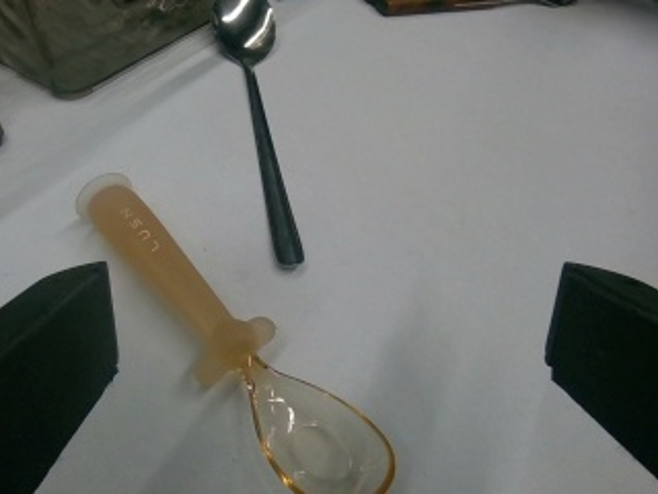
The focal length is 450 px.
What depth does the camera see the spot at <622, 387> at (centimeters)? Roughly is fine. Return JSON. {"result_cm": 7}
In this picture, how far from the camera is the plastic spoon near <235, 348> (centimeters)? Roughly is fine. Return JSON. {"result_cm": 13}
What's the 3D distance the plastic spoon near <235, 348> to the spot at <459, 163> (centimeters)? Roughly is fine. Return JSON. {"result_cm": 15}
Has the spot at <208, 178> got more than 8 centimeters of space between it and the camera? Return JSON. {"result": true}
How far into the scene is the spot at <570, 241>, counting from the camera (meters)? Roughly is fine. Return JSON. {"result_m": 0.20}
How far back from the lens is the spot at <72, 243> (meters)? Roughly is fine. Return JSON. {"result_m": 0.15}
